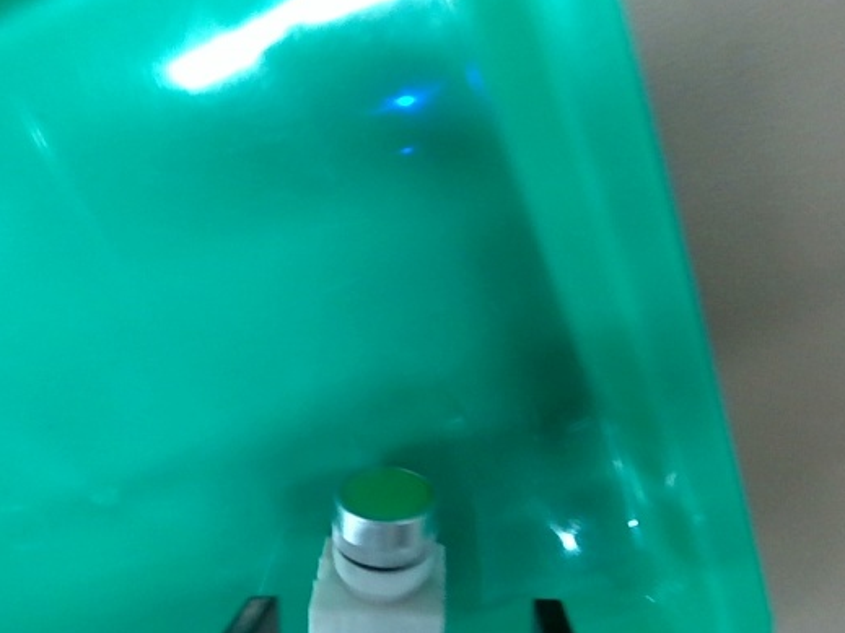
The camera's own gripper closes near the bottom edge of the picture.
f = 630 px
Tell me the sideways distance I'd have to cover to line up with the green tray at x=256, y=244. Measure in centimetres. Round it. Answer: left by 4 cm
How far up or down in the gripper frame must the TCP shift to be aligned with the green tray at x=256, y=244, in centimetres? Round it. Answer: up by 10 cm
